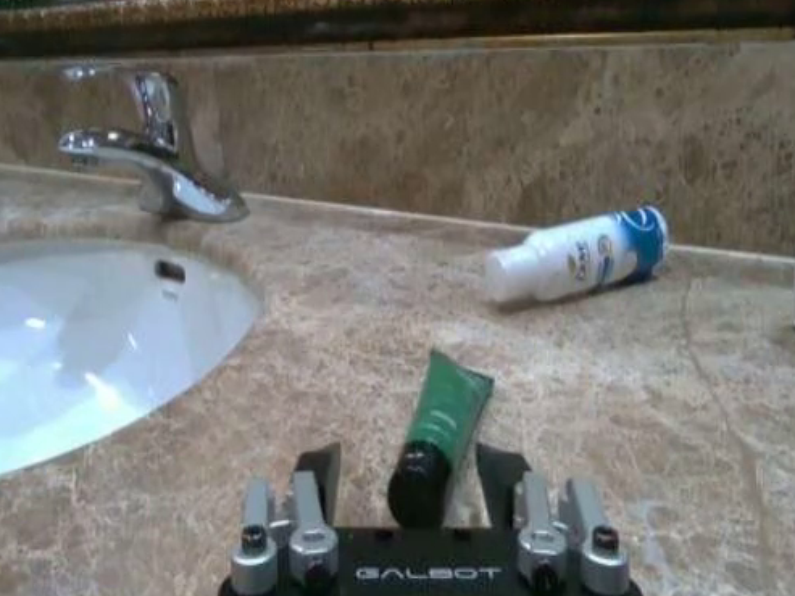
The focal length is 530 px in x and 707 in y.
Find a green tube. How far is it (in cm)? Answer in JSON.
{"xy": [455, 392], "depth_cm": 25.1}
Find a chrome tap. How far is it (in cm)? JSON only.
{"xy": [179, 190], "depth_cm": 55.6}
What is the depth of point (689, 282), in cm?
38.7
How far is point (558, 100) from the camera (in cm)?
45.5
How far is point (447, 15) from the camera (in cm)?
47.9
